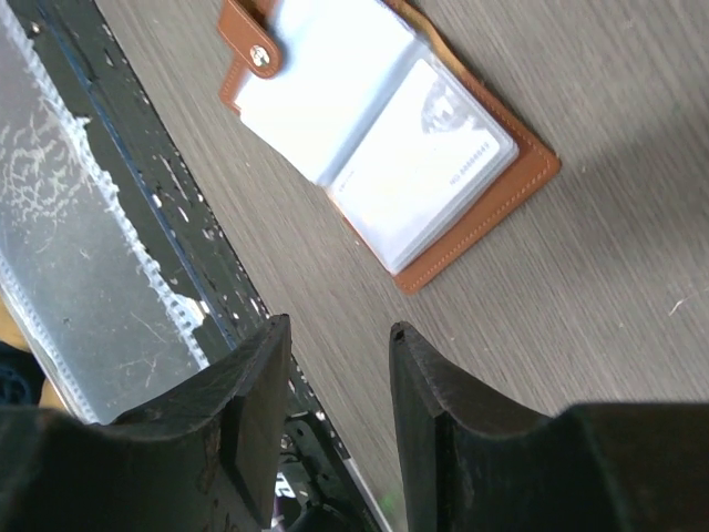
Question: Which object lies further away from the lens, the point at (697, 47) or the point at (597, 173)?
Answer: point at (597, 173)

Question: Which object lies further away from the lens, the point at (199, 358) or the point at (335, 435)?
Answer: point at (199, 358)

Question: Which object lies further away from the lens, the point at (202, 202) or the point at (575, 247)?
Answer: point at (202, 202)

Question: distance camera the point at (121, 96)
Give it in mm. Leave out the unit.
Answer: 368

